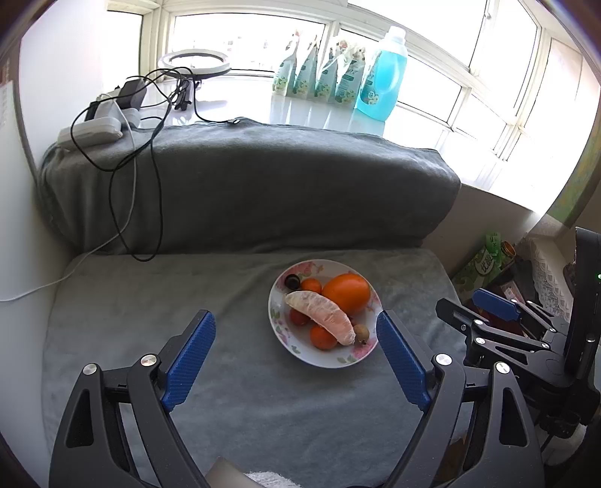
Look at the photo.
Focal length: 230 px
**Question:** which is deeper the brown longan @ <361, 332> or the blue bottle @ <383, 75>
A: the brown longan B: the blue bottle
**Answer:** B: the blue bottle

**Question:** Can you tell me which is farther away, the peeled citrus segment @ <322, 317> or the dark round fruit @ <292, 281>?
A: the peeled citrus segment B: the dark round fruit
**Answer:** B: the dark round fruit

**Question:** The blanket-covered bolster @ <243, 187> — depth?
A: 0.57 m B: 1.00 m C: 0.32 m
**Answer:** C: 0.32 m

**Question:** Find the distance between the flowered white plate @ <280, 332> and the camera.
A: 0.42 m B: 0.60 m C: 0.29 m D: 0.86 m
**Answer:** C: 0.29 m

**Question:** For a two-finger grasp, how wide is the peeled citrus segment @ <322, 317>? Give it in m. Roughly is fine.
**Answer:** 0.04 m

